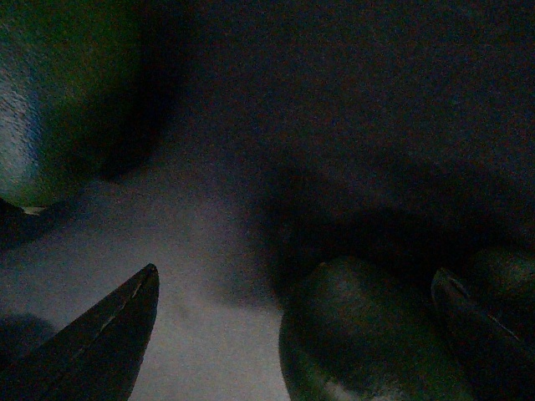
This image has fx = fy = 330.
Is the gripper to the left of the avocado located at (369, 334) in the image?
Yes.
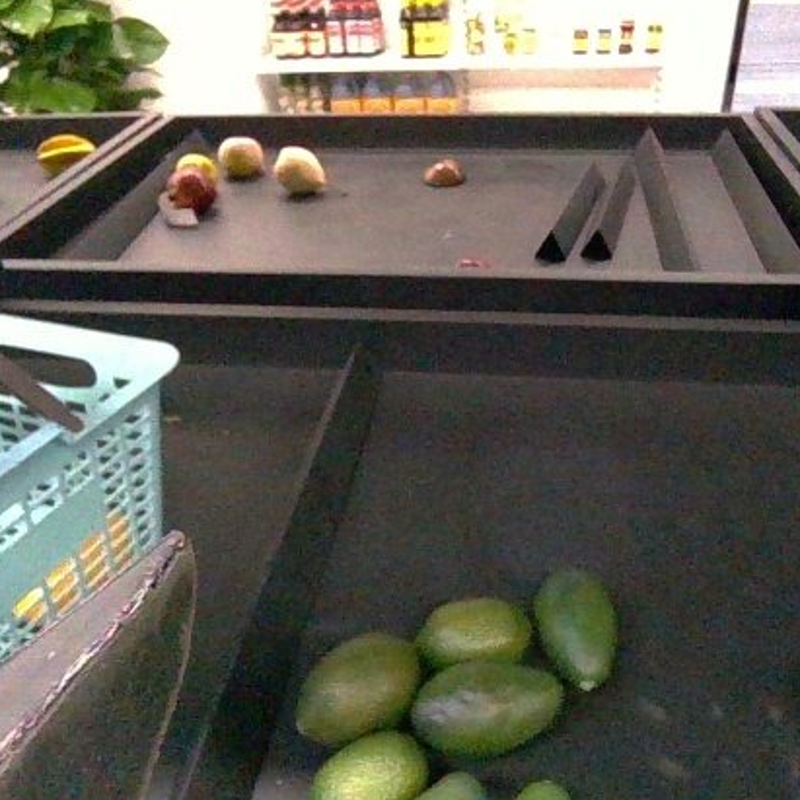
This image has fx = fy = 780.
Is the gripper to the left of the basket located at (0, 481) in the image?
No.
